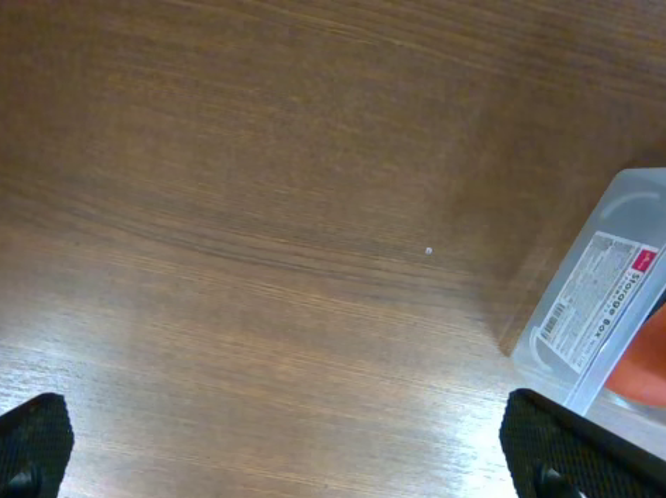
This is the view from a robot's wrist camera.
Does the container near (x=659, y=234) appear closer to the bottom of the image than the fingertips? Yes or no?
no

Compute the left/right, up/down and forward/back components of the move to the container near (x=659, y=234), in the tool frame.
right: 20.2cm, down: 2.6cm, forward: 15.6cm

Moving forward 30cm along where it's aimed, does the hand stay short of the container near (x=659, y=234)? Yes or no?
no

